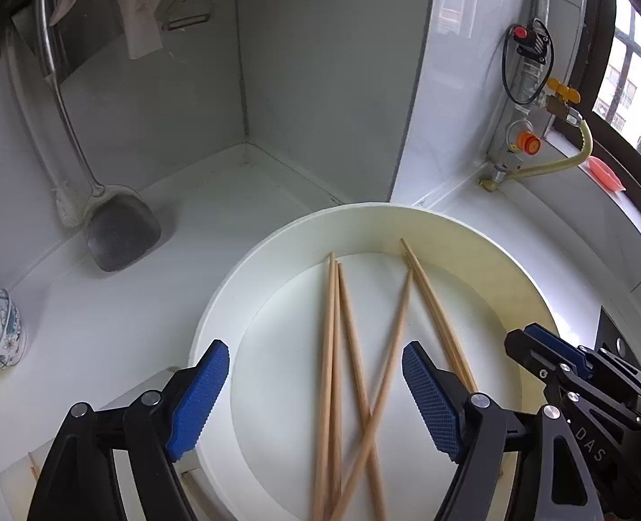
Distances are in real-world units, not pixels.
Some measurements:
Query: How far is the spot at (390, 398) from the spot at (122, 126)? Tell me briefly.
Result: Around 404 millimetres, point to point.
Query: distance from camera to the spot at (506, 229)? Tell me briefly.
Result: Approximately 348 millimetres.
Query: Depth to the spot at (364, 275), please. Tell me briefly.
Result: It's roughly 255 millimetres from the lens.
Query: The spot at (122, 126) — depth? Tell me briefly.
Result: Close to 239 millimetres.
